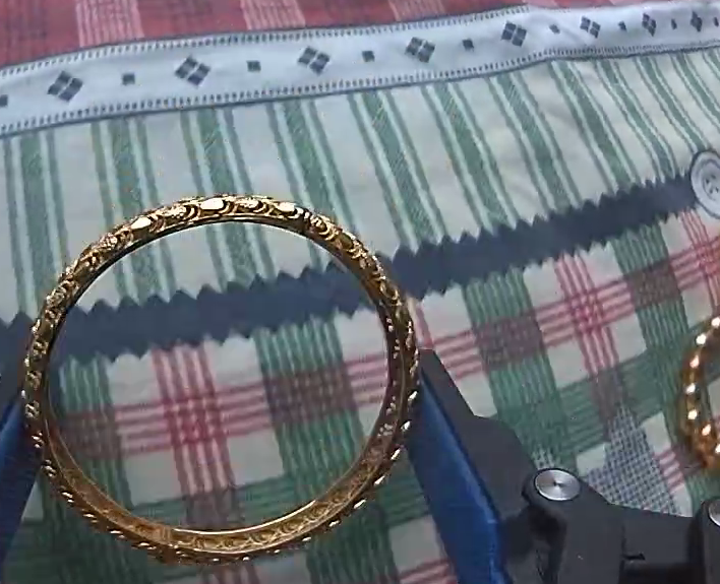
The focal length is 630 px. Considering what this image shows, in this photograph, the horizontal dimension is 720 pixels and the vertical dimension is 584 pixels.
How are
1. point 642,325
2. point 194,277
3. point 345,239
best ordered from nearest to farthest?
point 345,239
point 194,277
point 642,325

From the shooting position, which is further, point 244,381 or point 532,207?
point 532,207

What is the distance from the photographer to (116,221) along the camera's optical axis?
0.13 metres

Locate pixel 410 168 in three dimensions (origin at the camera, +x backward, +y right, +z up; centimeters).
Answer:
(-15.6, 1.3, 3.1)

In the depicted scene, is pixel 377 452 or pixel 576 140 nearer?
pixel 377 452

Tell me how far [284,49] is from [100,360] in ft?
0.31

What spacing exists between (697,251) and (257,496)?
0.14m

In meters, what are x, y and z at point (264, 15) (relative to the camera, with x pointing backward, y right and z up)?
(-0.160, -0.025, 0.076)

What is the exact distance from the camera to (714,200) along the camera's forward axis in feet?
0.60

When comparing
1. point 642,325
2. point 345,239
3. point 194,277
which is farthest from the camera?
point 642,325

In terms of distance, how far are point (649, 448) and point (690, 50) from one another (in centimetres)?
14.7

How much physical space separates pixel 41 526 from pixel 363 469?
65 millimetres

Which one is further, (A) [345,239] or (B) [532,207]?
(B) [532,207]

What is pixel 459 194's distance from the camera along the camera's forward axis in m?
0.16

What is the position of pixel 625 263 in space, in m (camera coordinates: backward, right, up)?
(-0.165, 0.075, 0.006)

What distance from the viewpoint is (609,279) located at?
6.39 inches

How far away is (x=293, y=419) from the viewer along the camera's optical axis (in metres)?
0.13

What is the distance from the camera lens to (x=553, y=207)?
16.5 cm

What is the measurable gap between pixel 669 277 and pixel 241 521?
13.1 cm

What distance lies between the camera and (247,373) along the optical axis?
0.13m

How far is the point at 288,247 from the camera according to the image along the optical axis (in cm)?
14.2

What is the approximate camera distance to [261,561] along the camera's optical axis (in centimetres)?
12.1

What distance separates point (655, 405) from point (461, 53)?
11.4 cm
